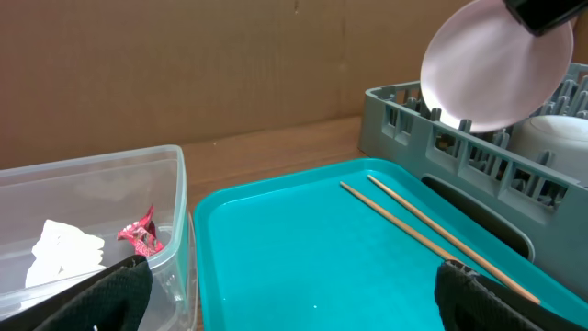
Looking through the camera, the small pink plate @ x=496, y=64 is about 0.408 meters away.
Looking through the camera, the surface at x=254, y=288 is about 0.286 meters away.
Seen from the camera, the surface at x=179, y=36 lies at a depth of 0.502 meters.
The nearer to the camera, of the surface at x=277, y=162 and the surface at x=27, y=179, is the surface at x=27, y=179.
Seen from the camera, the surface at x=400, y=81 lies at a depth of 0.672 meters.
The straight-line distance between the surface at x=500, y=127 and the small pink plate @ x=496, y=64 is 0.090 meters.
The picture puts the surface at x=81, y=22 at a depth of 0.455 meters.
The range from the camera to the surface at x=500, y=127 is 0.391 meters.
